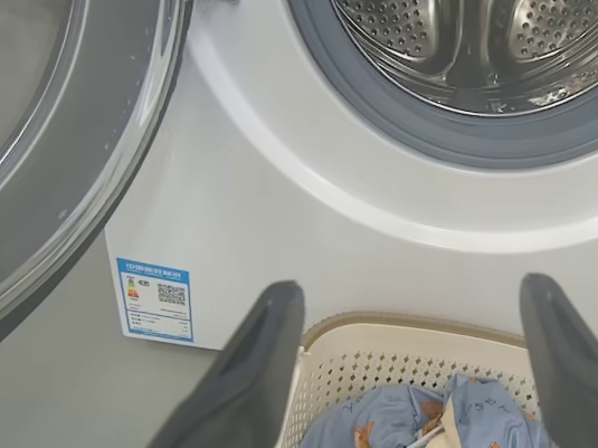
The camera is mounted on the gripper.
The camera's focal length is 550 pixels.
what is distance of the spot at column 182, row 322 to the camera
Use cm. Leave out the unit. 59.5
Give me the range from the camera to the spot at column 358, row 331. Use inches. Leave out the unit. 20.5
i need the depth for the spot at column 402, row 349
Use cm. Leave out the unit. 53.4
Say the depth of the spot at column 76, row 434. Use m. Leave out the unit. 0.565
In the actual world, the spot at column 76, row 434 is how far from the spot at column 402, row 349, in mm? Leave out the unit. 309
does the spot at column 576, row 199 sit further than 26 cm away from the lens Yes.
